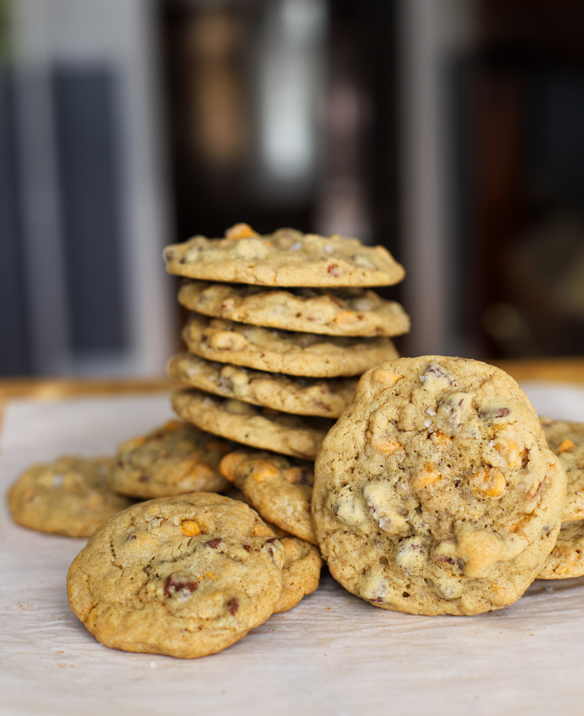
Q: Judging by the image, how wide do you think the stack of cookies near (x=278, y=353) is? (in cm) No need to be exact.
A: 10
Q: How far into the scene is the stack of cookies near (x=278, y=353), counting from the camera? (in cm) No need to be exact.
A: 36
